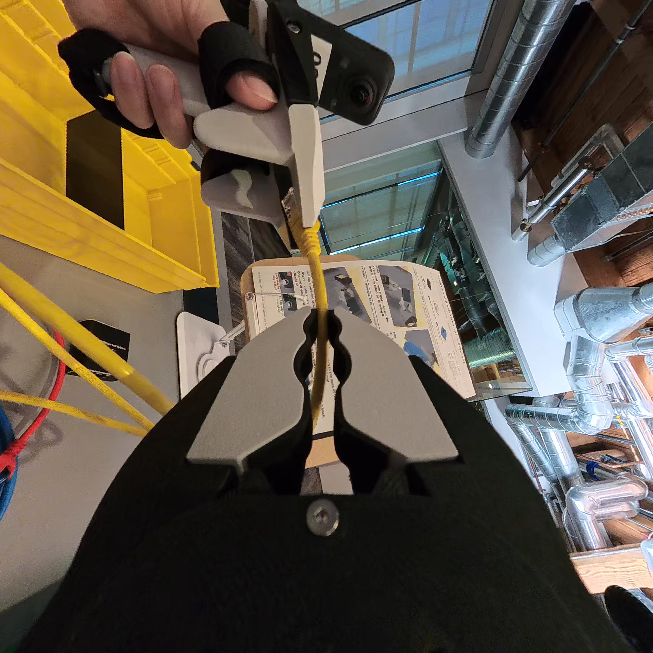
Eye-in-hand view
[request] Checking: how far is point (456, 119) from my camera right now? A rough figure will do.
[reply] 3.00 m
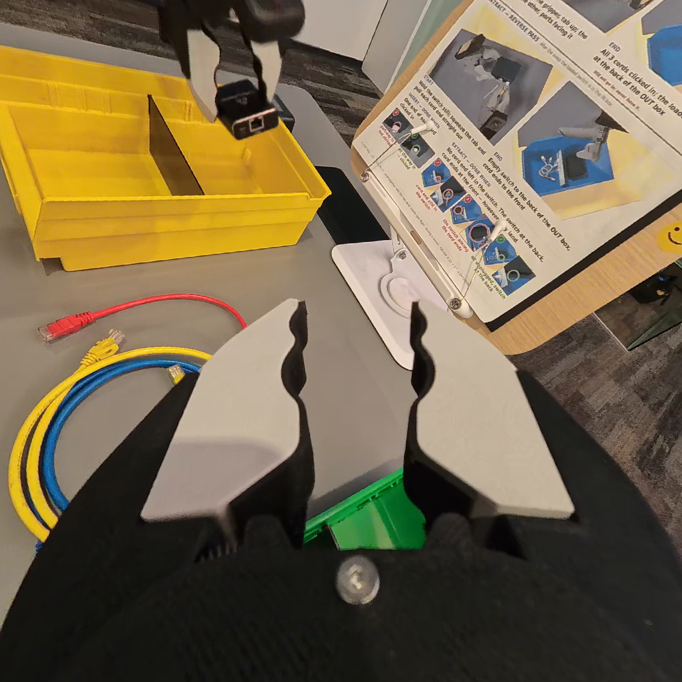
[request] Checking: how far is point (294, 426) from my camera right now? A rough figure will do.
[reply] 0.08 m
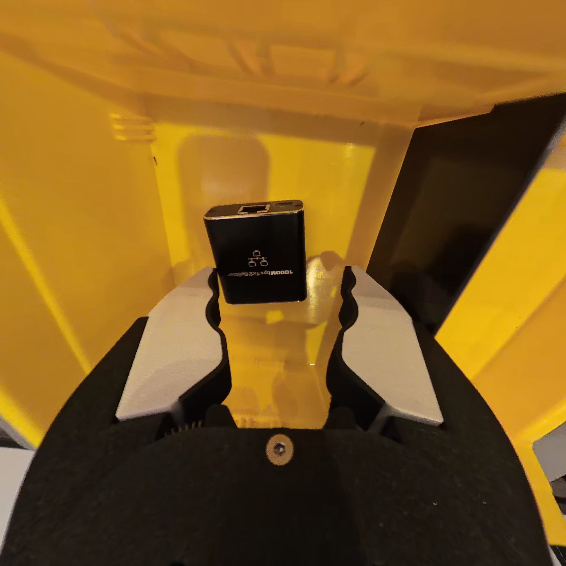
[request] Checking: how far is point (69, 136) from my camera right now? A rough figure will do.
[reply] 0.08 m
